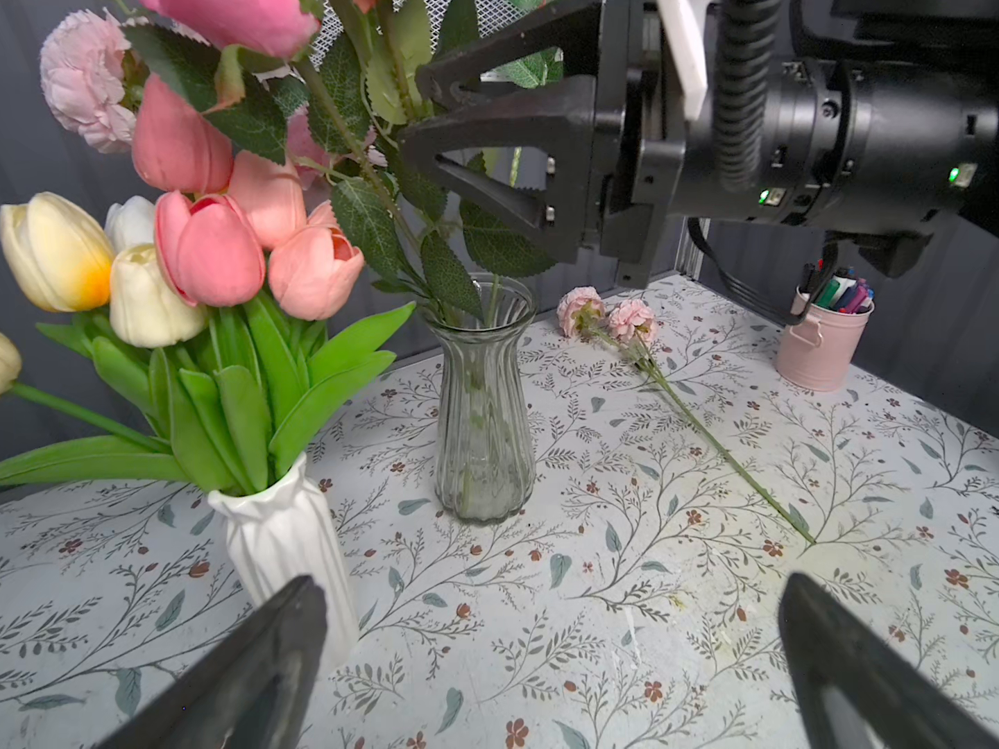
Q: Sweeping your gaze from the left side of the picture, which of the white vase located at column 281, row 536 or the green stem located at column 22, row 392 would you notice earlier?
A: the green stem
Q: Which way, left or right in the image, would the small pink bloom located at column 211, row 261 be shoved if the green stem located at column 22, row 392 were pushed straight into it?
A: right
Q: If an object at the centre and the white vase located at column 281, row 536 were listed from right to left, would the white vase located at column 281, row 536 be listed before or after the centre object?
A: after
